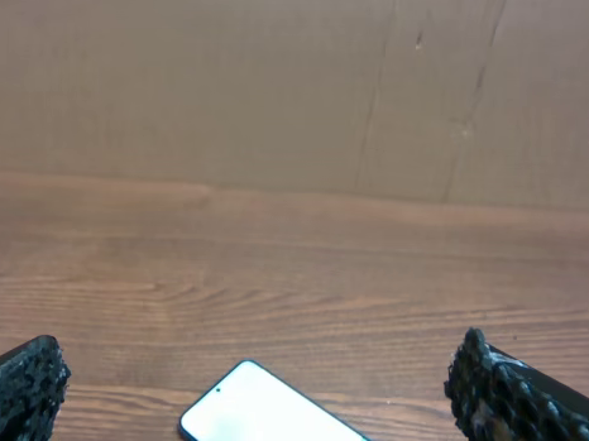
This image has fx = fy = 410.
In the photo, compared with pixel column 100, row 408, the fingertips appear higher.
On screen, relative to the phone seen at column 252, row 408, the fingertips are higher.
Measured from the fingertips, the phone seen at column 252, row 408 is 210 mm away.
